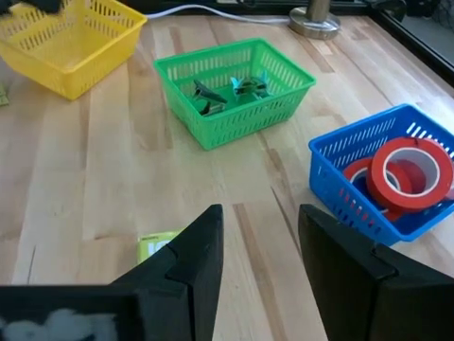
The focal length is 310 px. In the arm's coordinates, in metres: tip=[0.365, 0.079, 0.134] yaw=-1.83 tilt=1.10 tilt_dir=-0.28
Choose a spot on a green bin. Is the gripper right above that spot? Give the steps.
Green bin: at (234, 90)
Where the gripper would land: (242, 338)
Offset right in the image ~ -0.012 m
Offset up in the image ~ 0.268 m
Image right, in the arm's axes = (cos(yaw), sin(yaw)) = (cos(-1.83), sin(-1.83)) = (-0.256, -0.967)
Image up, in the arm's axes = (-sin(yaw), cos(yaw)) = (0.967, -0.256)
Move = offset right * image right + offset up * image up = -0.012 * (-0.256, -0.967) + 0.268 * (0.967, -0.256) = (0.262, -0.057) m
Target = tip + move = (0.365, 0.079) + (0.262, -0.057) = (0.627, 0.022) m
Length of the move = sqrt(0.262**2 + (-0.057)**2) = 0.268 m
Lined up (within 0.02 m)? 0.268 >= 0.02, so no
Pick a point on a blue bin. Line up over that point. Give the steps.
Blue bin: at (406, 175)
Where the gripper would land: (242, 338)
Offset right in the image ~ 0.140 m
Offset up in the image ~ 0.119 m
Image right, in the arm's axes = (cos(yaw), sin(yaw)) = (cos(-1.83), sin(-1.83)) = (-0.256, -0.967)
Image up, in the arm's axes = (-sin(yaw), cos(yaw)) = (0.967, -0.256)
Move = offset right * image right + offset up * image up = 0.140 * (-0.256, -0.967) + 0.119 * (0.967, -0.256) = (0.079, -0.166) m
Target = tip + move = (0.365, 0.079) + (0.079, -0.166) = (0.444, -0.087) m
Length of the move = sqrt(0.079**2 + (-0.166)**2) = 0.184 m
Lined up before the move (within 0.02 m)? 0.184 >= 0.02, so no
